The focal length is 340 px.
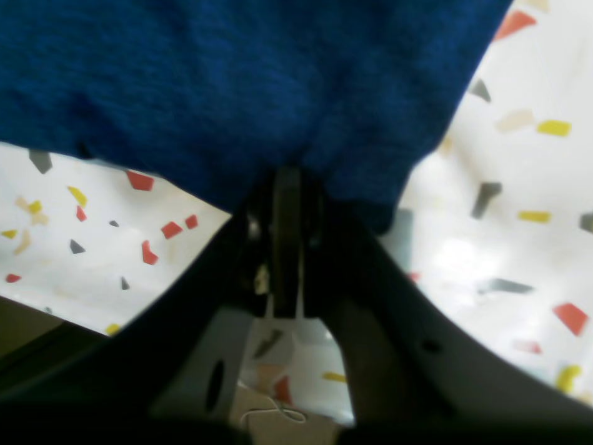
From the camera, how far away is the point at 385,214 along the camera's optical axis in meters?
0.126

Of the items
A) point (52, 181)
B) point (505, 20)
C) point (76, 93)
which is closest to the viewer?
point (505, 20)

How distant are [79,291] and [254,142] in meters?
0.129

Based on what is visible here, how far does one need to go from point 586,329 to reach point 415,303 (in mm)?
104

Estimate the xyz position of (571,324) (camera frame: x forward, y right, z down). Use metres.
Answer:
(0.125, 0.100, 0.037)

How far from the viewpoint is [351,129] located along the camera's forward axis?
11.5 cm

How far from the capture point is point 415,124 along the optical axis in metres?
0.113

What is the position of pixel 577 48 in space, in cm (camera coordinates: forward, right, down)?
(10.6, 8.7, -5.4)

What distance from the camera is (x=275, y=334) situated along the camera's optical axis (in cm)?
15.1

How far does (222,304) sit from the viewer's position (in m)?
0.067

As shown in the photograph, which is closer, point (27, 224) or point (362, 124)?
point (362, 124)

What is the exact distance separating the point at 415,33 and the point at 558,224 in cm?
8.1

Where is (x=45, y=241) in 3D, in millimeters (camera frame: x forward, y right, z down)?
(183, -136, 10)

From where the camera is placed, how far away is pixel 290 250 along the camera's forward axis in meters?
0.091

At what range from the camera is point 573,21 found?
104mm

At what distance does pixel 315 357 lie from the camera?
149 millimetres

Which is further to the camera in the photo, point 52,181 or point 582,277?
point 52,181

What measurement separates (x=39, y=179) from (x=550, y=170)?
0.745 ft

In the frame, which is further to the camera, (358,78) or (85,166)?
(85,166)

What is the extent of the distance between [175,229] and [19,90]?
0.295 feet

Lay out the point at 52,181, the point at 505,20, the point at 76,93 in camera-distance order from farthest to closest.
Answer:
the point at 52,181 > the point at 76,93 > the point at 505,20

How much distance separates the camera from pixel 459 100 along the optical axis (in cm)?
11.5
